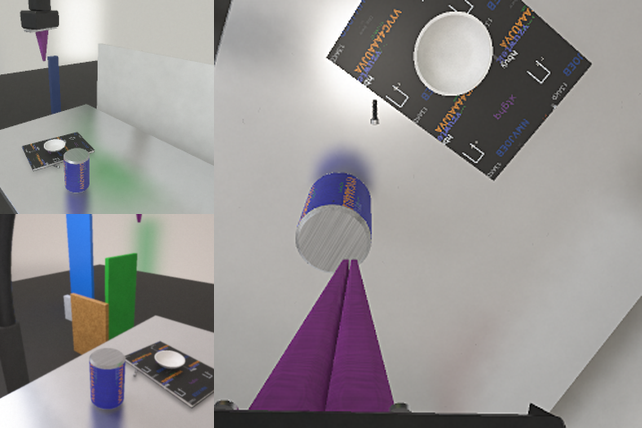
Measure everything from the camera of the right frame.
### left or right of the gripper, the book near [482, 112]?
Pretty sure it's right.

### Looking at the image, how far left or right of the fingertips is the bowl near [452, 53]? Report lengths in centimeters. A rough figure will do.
For the bowl near [452, 53]: 8 cm to the right.

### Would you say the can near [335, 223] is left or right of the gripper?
For the can near [335, 223], it's left.

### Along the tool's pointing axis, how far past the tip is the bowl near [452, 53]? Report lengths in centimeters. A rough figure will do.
35 cm or so.

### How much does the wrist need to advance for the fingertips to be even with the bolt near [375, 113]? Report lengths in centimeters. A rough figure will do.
Around 35 cm to go.

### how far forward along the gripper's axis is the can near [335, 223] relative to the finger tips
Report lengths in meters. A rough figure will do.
That'd be 0.24 m.

